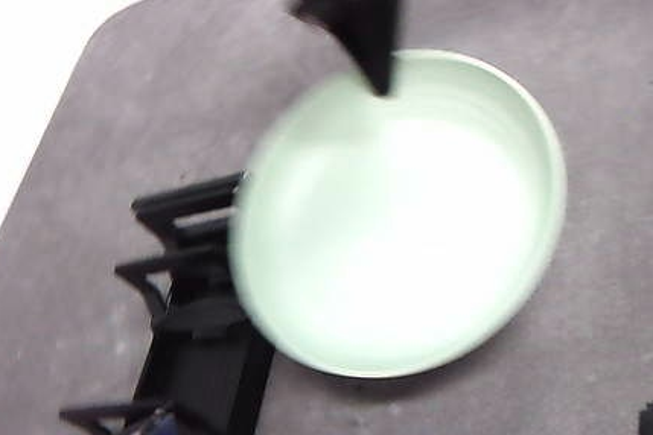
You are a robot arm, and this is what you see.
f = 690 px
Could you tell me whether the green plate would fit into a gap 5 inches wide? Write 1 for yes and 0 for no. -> 0
